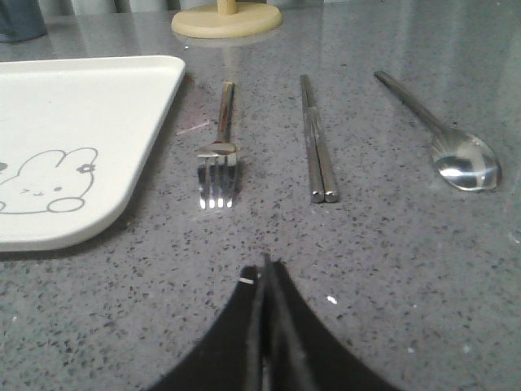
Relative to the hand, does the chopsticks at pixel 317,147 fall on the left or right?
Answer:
Right, no doubt.
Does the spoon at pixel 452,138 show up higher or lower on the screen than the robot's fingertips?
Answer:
The spoon at pixel 452,138 is higher in the camera image.
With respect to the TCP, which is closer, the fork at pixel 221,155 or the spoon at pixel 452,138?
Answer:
The fork sits closer.
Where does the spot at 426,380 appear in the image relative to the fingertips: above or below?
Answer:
The spot at 426,380 appears below the fingertips in the image.
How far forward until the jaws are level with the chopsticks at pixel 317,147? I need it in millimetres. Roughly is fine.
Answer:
Roughly 160 mm.
